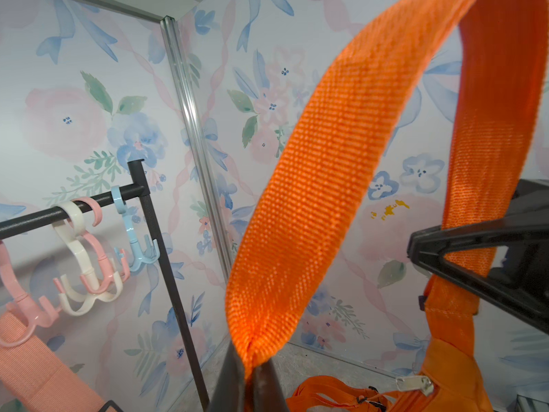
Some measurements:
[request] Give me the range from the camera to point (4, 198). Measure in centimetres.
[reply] About 34.6 cm.
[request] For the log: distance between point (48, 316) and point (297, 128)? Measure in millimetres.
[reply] About 319 mm.
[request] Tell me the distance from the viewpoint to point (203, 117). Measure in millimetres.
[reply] About 690 mm.
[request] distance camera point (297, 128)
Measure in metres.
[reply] About 0.073 m.
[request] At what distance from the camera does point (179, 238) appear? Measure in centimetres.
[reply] About 66.1 cm.
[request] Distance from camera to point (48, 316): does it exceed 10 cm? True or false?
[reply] True.
